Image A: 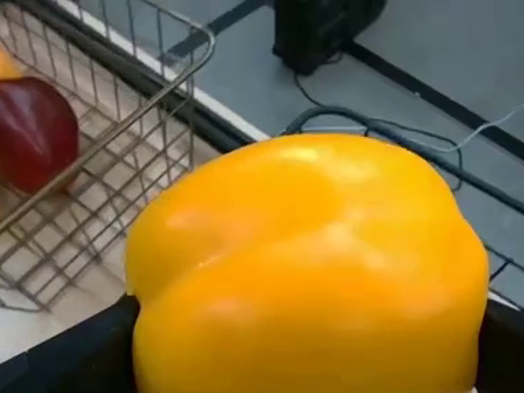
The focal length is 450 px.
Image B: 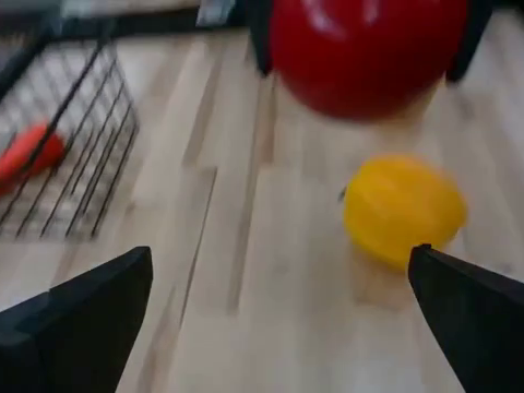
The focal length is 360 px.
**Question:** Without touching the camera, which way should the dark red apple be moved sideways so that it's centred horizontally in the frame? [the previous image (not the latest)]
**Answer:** Right.

